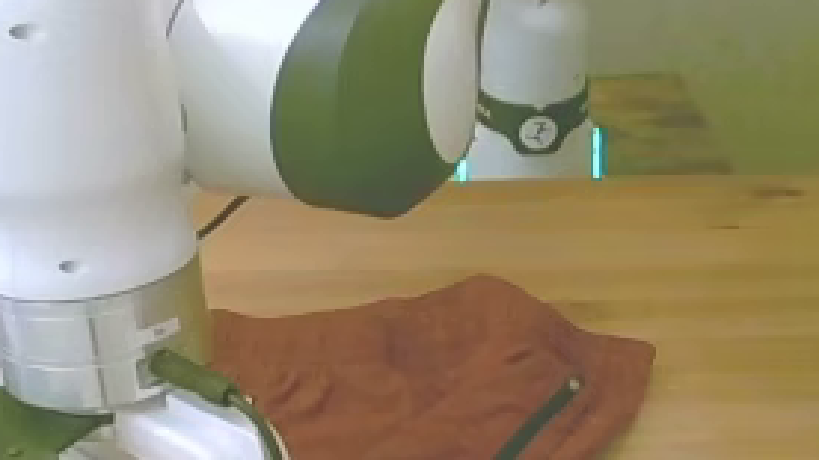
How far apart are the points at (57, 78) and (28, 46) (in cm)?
1.4
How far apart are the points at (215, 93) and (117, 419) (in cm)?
13.5
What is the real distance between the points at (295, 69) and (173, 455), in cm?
15.3
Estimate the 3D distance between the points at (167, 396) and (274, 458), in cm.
5.1
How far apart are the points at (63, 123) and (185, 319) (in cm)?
9.5
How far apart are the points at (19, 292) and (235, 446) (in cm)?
10.0
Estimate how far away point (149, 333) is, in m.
0.450
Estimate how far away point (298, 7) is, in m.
0.459
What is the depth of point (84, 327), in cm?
44.0
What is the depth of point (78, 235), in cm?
43.0
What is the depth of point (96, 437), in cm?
49.2
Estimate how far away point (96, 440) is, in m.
0.493
